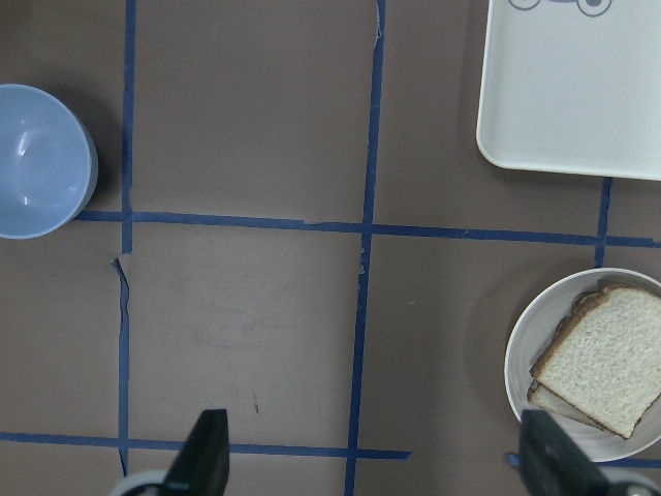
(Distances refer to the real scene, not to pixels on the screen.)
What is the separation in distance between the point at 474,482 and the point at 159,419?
342 millimetres

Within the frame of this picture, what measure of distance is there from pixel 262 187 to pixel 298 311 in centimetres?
13.1

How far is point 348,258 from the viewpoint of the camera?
486mm

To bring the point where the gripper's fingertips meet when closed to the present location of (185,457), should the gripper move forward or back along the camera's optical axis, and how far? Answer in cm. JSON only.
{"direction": "back", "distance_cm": 4.3}

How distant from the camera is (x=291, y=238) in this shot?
0.483 metres

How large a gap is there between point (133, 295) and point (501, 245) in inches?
14.84

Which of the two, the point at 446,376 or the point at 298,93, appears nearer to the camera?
the point at 298,93

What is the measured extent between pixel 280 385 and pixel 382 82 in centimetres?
32.4

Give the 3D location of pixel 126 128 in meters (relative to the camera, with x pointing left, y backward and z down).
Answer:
(0.202, -0.469, -0.119)

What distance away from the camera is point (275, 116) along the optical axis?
470mm

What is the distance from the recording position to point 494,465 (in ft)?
1.686

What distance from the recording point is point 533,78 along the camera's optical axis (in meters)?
0.469

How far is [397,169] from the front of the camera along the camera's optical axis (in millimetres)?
478

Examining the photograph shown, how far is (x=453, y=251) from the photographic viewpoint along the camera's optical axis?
488 mm

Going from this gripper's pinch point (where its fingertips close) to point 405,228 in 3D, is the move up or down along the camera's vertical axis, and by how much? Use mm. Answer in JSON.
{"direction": "up", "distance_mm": 79}

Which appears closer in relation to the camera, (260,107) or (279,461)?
(260,107)

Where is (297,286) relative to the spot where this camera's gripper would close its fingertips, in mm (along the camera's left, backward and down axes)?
(48, -328, -20)

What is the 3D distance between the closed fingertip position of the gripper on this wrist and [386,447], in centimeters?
38.2

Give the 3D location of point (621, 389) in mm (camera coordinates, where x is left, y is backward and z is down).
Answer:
(-280, -464, 135)

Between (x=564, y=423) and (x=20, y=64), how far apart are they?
655 millimetres

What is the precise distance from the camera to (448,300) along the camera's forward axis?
0.493 m

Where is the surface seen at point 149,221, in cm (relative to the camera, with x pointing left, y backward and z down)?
(18.4, -47.8, -2.8)

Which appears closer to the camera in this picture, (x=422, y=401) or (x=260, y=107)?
(x=260, y=107)

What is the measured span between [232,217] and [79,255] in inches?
6.28

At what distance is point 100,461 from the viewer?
0.503 meters
